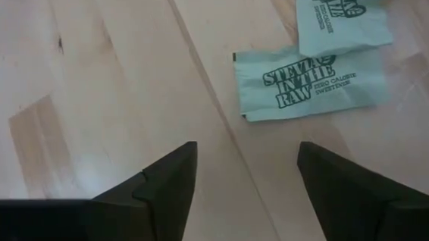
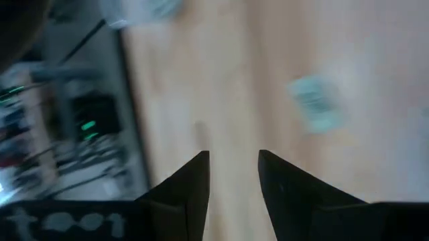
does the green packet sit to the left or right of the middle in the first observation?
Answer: right
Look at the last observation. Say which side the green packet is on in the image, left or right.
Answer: right
